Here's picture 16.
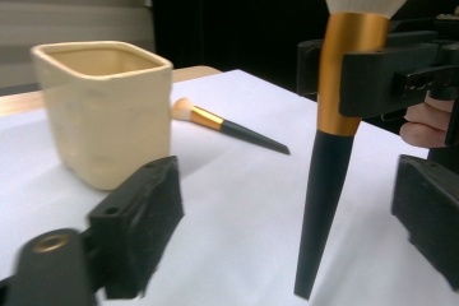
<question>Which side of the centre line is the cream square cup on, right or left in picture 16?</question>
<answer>left</answer>
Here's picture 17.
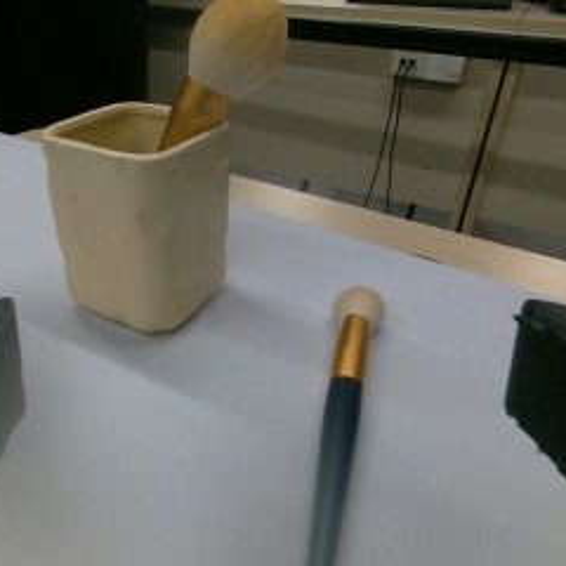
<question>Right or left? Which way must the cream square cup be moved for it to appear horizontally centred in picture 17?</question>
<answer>right</answer>
